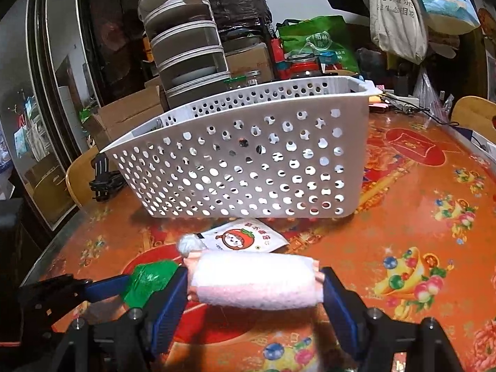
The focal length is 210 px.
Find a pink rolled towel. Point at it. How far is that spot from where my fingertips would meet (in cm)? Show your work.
Where the fingertips would meet: at (256, 272), depth ≈ 12.9 cm
Pink rolled towel: at (256, 280), depth ≈ 10.5 cm
Ahead = object depth - fingertip depth = 10.5 - 12.9 = -2.4 cm
Right of the fingertips ≈ 0.0 cm
Down from the fingertips ≈ -0.2 cm
Total distance = √(ahead² + right² + down²) = √((-2.4)² + 0.0² + (-0.2)²) = 2.4 cm
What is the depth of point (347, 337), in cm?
6.8
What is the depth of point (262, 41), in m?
0.802
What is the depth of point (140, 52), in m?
0.893
